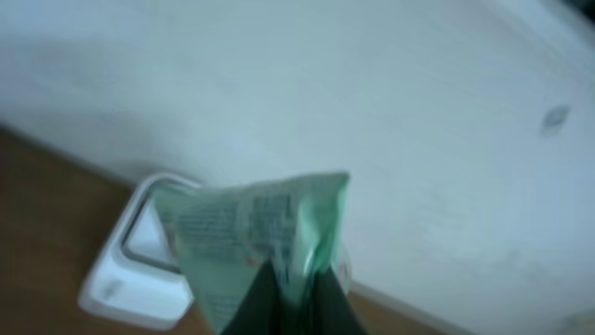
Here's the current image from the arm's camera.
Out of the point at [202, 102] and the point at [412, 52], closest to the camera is the point at [412, 52].
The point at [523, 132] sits 10.8 in from the camera.
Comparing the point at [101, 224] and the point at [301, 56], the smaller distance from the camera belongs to the point at [301, 56].
